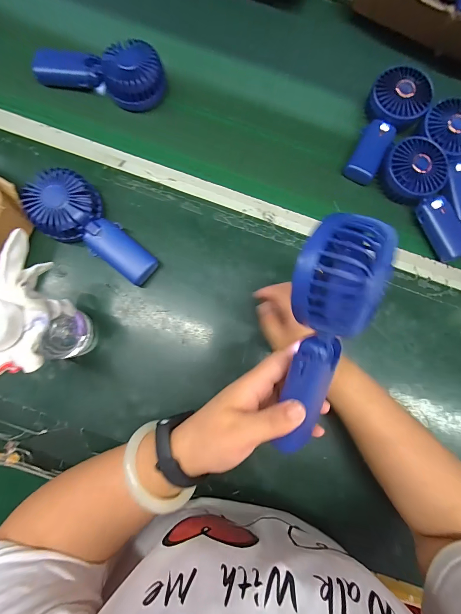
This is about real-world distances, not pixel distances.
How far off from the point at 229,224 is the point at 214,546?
35.3 cm

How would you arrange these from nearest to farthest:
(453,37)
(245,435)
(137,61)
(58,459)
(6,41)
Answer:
(245,435)
(58,459)
(137,61)
(453,37)
(6,41)

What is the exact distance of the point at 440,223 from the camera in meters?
0.400

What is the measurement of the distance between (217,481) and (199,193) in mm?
388

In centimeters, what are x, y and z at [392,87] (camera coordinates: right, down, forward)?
(23.5, -31.8, 40.9)

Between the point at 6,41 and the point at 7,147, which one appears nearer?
the point at 7,147

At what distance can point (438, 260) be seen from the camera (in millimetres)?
416

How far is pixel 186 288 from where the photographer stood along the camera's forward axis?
0.385m

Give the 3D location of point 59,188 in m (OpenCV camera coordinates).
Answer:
(-0.210, -0.145, 0.346)

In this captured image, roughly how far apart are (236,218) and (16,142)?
0.326 meters

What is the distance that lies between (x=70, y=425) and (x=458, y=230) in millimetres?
587

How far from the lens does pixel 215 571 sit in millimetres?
201

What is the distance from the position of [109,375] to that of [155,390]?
0.065 m

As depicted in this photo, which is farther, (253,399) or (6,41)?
(6,41)

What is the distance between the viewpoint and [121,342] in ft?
1.235

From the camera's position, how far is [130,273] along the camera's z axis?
36.0 cm

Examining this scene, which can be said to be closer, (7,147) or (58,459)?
(58,459)

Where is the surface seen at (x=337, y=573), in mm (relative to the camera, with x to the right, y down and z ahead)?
(80, 199, 211)

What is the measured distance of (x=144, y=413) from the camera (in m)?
0.362

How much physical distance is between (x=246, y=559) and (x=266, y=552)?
0.020 metres

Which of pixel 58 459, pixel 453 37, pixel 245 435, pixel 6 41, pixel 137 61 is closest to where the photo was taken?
pixel 245 435

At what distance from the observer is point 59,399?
0.357 meters

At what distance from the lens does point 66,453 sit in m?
0.350
